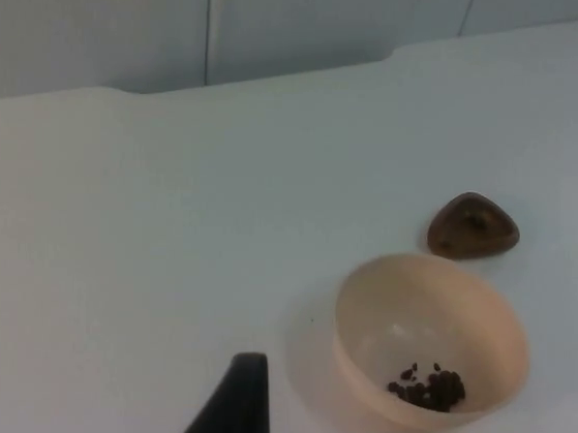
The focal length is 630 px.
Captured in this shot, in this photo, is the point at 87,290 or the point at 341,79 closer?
the point at 87,290

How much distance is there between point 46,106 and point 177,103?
0.142m

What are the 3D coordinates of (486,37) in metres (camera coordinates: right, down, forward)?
(0.299, -0.271, 0.971)

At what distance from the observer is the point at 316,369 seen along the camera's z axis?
0.505 m

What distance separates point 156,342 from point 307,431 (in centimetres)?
13.7

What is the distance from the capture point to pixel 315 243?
607mm

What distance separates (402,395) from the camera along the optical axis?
49.1 centimetres

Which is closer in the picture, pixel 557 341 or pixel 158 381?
pixel 158 381

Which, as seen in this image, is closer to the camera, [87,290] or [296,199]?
[87,290]

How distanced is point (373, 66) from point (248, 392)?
80.4 cm

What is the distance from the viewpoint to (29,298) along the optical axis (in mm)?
516

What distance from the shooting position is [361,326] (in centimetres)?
52.1

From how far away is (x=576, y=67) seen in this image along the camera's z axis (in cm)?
93.8

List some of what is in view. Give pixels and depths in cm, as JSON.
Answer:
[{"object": "bowl", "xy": [430, 339], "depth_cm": 53.1}]

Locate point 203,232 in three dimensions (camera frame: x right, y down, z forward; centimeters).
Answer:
(-8.1, 1.5, 59.6)

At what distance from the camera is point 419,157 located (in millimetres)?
727

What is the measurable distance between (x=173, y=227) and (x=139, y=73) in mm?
244

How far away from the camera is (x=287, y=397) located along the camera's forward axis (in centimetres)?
48.4
